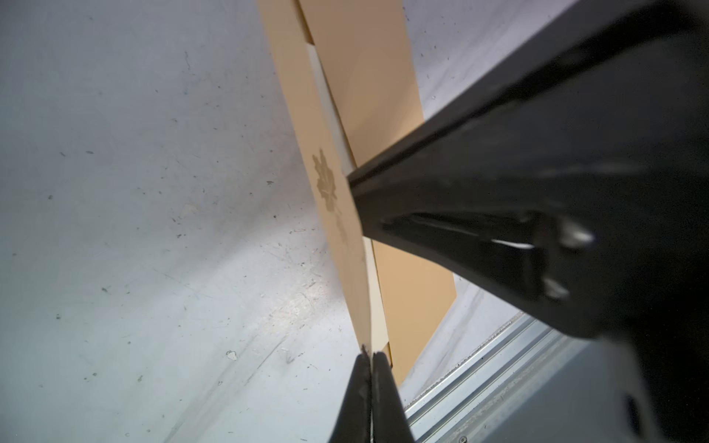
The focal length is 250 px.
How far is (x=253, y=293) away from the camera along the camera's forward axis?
165 millimetres

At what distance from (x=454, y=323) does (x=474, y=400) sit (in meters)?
0.099

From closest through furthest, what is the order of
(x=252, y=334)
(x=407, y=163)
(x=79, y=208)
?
(x=407, y=163) → (x=79, y=208) → (x=252, y=334)

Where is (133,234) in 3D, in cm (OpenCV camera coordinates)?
(-12.5, 0.7, 13.6)

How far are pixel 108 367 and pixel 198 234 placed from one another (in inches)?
3.43

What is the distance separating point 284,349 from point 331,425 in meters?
0.082

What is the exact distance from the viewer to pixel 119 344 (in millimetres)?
143

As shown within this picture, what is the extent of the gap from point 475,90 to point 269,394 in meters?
0.214

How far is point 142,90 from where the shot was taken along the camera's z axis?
0.127 m

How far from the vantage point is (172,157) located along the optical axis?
0.446 feet

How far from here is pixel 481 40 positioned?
188mm

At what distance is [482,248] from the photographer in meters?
0.086

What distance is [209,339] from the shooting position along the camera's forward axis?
160 mm

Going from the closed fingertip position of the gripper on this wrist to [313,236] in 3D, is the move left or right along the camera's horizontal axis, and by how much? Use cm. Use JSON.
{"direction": "left", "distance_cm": 3.3}

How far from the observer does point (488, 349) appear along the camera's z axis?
258 mm

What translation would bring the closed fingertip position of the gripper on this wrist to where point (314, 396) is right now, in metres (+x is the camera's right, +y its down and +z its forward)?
(-0.037, 0.079, 0.100)

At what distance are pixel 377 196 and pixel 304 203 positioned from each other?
0.324 feet

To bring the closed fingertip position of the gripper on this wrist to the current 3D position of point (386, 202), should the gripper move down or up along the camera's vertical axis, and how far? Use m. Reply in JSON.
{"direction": "up", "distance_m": 0.056}

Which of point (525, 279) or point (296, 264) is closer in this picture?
point (525, 279)

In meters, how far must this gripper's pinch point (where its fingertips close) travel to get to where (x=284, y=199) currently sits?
0.104

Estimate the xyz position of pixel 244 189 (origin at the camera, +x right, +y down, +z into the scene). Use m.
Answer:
(-0.071, -0.018, 0.151)

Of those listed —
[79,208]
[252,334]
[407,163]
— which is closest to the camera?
[407,163]

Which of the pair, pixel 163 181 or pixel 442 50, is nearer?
pixel 163 181

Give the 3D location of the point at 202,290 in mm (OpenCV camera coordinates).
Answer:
(-98, 40, 153)

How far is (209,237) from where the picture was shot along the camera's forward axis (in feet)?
0.491

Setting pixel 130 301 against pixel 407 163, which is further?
pixel 130 301

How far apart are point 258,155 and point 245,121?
0.019m
